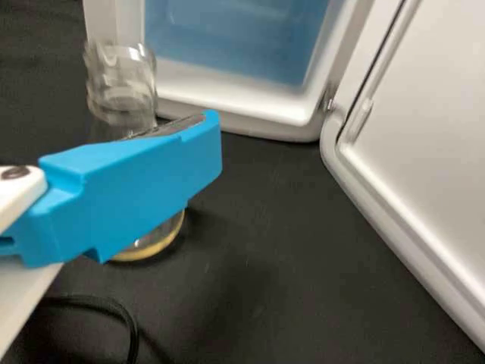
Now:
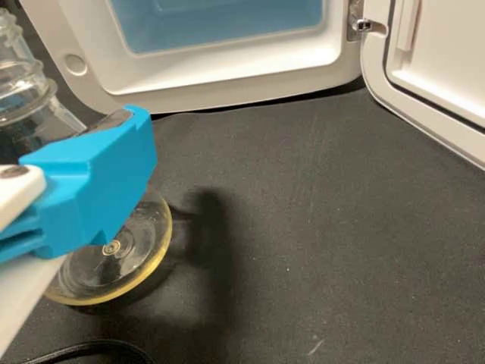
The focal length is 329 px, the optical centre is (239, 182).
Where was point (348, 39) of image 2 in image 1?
[317, 113]
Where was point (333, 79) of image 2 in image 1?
[298, 135]
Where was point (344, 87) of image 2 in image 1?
[305, 144]
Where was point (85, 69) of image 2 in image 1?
hidden
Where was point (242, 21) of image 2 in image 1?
[240, 61]
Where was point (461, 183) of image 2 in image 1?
[362, 236]
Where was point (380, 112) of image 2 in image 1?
[324, 171]
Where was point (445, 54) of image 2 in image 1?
[375, 151]
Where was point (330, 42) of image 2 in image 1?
[304, 105]
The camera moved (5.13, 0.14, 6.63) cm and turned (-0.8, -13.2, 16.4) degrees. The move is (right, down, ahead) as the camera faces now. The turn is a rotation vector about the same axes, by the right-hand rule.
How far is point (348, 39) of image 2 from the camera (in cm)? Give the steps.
In image 1: (317, 113)
Lens distortion: small
Without the rotation = (317, 113) rotated by (0.8, 13.2, -16.4) degrees = (376, 70)
Shift in y = 70 - 39 = 31 px
Pixels from centre = 70 - 182 = -112 px
Depth = (focal length × move down - pixels from centre × move ahead) / shift = (329 × 0.14 - (-112) × 6.63) / 31 = (46.06 - (-742.56)) / 31 = 788.62 / 31 = 25.4 cm
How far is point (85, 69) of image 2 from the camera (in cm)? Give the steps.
In image 1: hidden, so can't triangulate
Depth by eye ≈ 28.5 cm
